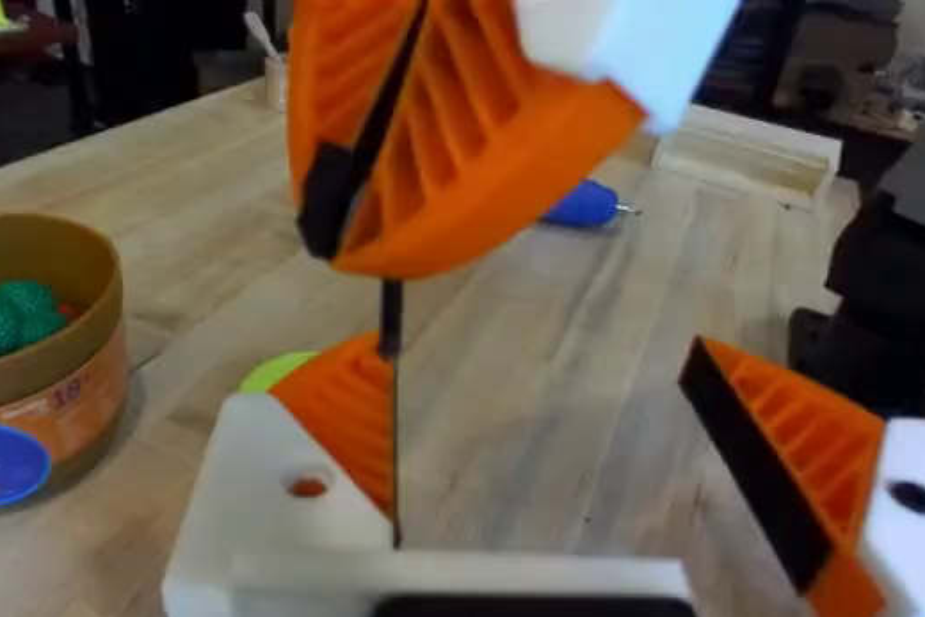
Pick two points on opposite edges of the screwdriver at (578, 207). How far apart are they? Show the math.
Physical span ≈ 7.3 cm
Endpoints: (542, 219), (617, 196)
Span in pixels = √((617 − 542)² + (219 − 196)²) = 78 px
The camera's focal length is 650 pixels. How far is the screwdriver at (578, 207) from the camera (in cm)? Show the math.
Distance from the camera = focal length × physical span / span in pixels = 650 × 7.3 / 78 = 60.8 cm
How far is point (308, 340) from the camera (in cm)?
46.1
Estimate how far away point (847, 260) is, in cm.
40.3
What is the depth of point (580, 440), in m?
0.407
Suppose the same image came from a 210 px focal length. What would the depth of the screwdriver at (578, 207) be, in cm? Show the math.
Distance from the camera = focal length × physical span / span in pixels = 210 × 7.3 / 78 = 19.7 cm
